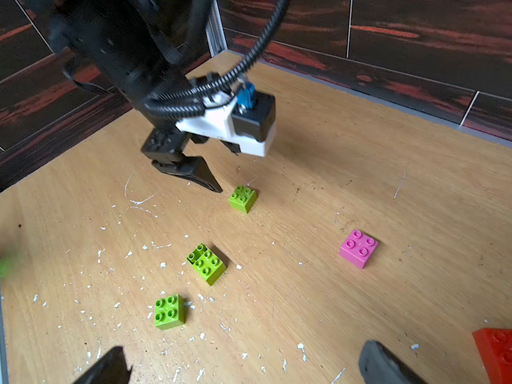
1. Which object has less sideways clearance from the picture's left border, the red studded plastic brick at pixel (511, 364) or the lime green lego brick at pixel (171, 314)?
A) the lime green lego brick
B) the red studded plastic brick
A
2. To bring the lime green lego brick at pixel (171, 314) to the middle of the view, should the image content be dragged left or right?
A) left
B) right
B
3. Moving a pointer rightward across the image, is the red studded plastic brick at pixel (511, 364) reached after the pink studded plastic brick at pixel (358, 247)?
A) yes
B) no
A
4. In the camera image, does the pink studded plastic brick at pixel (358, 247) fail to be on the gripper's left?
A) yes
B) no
A
